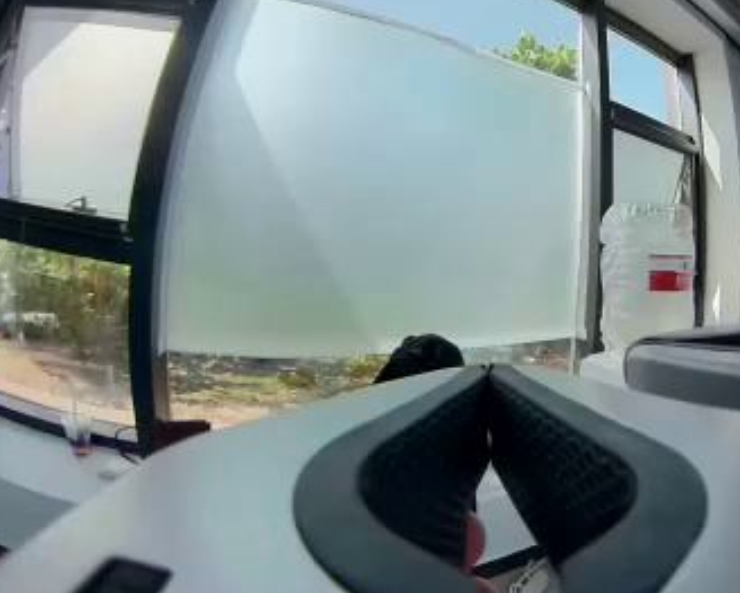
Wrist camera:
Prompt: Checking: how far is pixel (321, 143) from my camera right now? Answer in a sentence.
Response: Pixel (321, 143) is at a depth of 42.8 in.

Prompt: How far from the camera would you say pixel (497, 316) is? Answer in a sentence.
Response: Measured from the camera, pixel (497, 316) is 51.2 in away.

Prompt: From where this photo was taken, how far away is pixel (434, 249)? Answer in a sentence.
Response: Pixel (434, 249) lies at roughly 47.7 in from the camera.

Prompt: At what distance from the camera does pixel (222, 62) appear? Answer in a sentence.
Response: Along the camera's viewing axis, pixel (222, 62) is 38.8 in out.

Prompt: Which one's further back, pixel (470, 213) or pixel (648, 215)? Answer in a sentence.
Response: Out of pixel (470, 213) and pixel (648, 215), the one further from the camera is pixel (470, 213).

